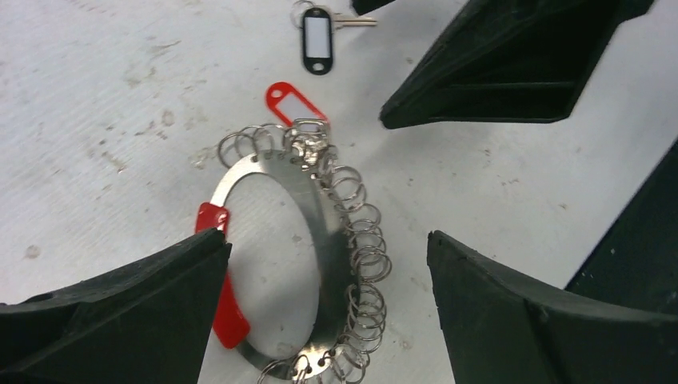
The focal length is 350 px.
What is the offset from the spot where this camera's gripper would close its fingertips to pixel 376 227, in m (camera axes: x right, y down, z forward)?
(0.031, 0.003, 0.073)

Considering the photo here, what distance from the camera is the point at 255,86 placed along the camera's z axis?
0.736 ft

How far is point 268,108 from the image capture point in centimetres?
22.3

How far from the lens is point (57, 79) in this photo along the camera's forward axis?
200mm

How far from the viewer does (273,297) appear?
0.201 metres

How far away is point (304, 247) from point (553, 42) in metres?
0.158

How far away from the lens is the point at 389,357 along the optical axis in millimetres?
208

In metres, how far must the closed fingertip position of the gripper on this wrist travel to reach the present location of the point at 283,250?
0.066

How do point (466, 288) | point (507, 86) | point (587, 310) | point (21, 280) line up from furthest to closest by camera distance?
point (21, 280) > point (507, 86) > point (466, 288) > point (587, 310)

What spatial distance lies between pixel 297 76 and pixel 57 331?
202 millimetres

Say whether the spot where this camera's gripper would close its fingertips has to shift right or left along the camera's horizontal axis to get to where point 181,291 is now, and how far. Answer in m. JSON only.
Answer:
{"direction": "left", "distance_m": 0.043}

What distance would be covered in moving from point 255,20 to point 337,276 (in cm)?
17.9

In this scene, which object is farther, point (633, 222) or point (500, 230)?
point (633, 222)

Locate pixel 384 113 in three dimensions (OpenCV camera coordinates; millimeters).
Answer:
(22, -39, 163)

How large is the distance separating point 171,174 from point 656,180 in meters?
0.365

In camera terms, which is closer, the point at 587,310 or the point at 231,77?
the point at 587,310

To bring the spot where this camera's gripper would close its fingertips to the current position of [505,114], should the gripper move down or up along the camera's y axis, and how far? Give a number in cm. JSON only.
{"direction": "up", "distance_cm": 5.4}

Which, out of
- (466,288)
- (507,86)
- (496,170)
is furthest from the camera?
(496,170)

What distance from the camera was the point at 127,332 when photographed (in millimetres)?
80

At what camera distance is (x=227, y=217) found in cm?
20.4

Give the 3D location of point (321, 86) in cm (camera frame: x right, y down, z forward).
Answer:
(-1.1, -7.4, 23.4)

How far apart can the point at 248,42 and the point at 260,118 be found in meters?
0.055

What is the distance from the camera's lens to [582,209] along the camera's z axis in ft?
0.847

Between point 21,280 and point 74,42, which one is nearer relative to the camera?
point 21,280

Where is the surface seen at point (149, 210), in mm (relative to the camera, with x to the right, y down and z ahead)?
(-107, 8, 197)

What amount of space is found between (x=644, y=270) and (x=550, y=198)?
91 millimetres

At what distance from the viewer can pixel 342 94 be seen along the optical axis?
23.6 cm
